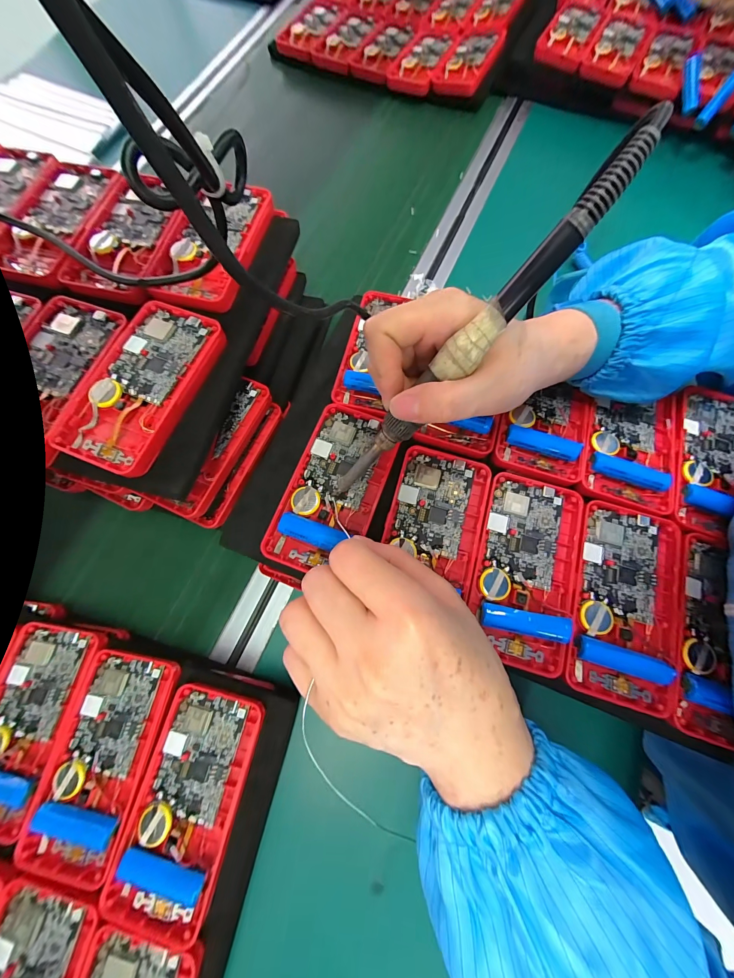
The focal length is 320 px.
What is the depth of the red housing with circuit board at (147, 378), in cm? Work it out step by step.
Edge pixels: (187, 310), (90, 464)
Physical span across the line of sight ≈ 12.0 cm
Apparent span = √((187 - 90)² + (464 - 310)²) = 182 px
Distance = focal length · physical span / apparent span = 320 · 12.0 / 182 = 21.1 cm
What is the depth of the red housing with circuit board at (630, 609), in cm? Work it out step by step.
Edge pixels: (640, 511), (616, 705)
Physical span across the line of sight ≈ 12.5 cm
Apparent span = √((640 - 616)² + (705 - 511)²) = 195 px
Distance = focal length · physical span / apparent span = 320 · 12.5 / 195 = 20.5 cm
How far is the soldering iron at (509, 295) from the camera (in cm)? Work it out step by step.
Edge pixels: (671, 111), (340, 494)
Physical span across the line of sight ≈ 26.3 cm
Apparent span = √((671 - 340)² + (494 - 111)²) = 506 px
Distance = focal length · physical span / apparent span = 320 · 26.3 / 506 = 16.6 cm
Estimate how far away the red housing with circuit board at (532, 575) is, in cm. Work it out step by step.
Edge pixels: (542, 482), (511, 667)
Physical span across the line of sight ≈ 12.4 cm
Apparent span = √((542 - 511)² + (667 - 482)²) = 188 px
Distance = focal length · physical span / apparent span = 320 · 12.4 / 188 = 21.1 cm
